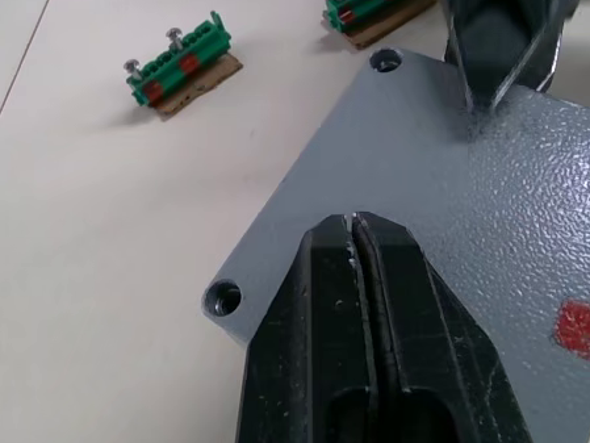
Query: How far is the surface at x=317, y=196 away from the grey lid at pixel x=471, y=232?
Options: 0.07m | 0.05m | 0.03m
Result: 0.03m
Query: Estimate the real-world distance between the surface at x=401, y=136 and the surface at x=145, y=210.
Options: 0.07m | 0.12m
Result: 0.12m
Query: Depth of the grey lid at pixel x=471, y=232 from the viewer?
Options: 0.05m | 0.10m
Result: 0.10m
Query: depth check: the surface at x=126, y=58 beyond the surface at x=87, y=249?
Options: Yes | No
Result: Yes
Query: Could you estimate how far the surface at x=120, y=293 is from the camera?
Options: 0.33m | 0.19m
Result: 0.19m
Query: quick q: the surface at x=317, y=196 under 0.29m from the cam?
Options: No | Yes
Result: Yes
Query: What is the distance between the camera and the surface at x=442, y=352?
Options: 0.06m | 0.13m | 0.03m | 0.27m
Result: 0.06m
